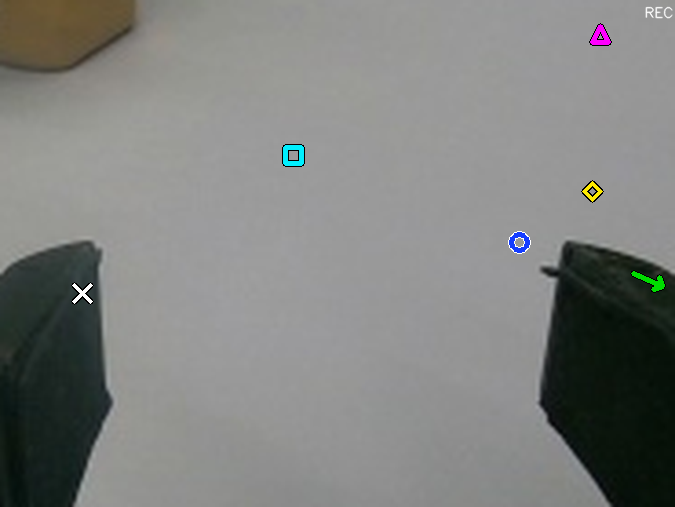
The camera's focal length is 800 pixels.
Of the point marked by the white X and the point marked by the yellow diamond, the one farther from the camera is the point marked by the yellow diamond.
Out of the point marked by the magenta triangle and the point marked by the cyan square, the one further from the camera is the point marked by the magenta triangle.
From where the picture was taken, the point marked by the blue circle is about 225mm away.
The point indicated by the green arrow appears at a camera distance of 91mm.
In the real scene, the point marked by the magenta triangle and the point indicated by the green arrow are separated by 242mm, point to point.
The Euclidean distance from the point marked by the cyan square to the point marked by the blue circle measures 83mm.
